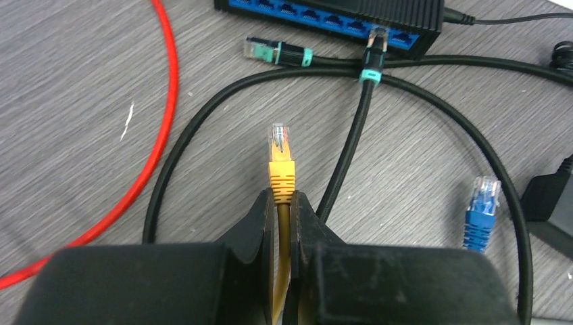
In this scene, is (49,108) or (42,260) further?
(49,108)

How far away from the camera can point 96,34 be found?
19.1 centimetres

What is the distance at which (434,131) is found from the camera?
0.193m

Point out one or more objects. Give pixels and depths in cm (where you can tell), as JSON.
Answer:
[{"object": "yellow plug", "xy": [281, 164], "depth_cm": 14.6}, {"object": "loose blue plug", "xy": [483, 203], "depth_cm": 16.8}, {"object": "black switch", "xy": [351, 12]}, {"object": "teal band", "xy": [278, 52]}]

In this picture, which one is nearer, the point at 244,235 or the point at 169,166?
the point at 244,235

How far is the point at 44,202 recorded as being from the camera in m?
0.172

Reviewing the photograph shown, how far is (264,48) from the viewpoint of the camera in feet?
0.602

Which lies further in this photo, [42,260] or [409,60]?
[409,60]

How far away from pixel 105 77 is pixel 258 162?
114 mm

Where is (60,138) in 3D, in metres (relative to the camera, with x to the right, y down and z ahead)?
(-0.140, -0.015, 0.179)

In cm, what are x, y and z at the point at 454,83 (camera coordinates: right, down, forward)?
(11.6, -5.5, 20.0)

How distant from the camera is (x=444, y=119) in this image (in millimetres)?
195

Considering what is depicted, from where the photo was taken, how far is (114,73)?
18.8 centimetres

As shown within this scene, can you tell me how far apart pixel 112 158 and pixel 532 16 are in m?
0.307

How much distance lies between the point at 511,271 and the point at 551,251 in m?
0.031

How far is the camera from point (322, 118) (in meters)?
0.190

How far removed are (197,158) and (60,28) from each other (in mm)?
128

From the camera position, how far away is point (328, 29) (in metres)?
0.187
